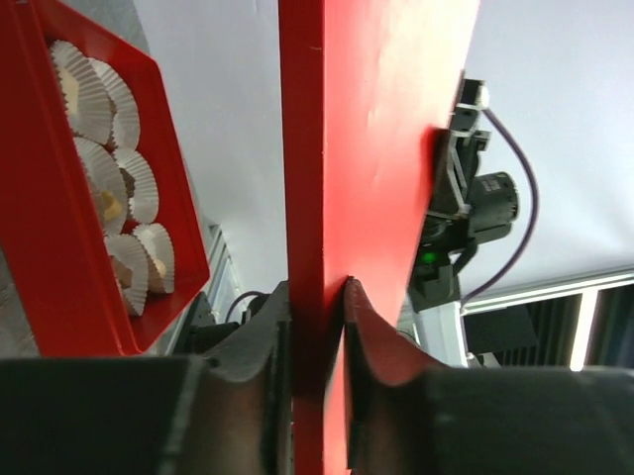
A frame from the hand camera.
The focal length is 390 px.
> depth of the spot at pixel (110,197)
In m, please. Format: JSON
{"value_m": 0.343}
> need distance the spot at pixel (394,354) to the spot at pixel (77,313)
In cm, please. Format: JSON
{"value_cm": 25.6}
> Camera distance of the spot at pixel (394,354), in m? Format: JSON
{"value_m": 0.078}
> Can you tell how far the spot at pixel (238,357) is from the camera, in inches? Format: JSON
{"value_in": 3.0}
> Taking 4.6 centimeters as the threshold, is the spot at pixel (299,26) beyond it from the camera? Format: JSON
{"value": true}
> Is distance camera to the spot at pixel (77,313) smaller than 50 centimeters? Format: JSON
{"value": true}
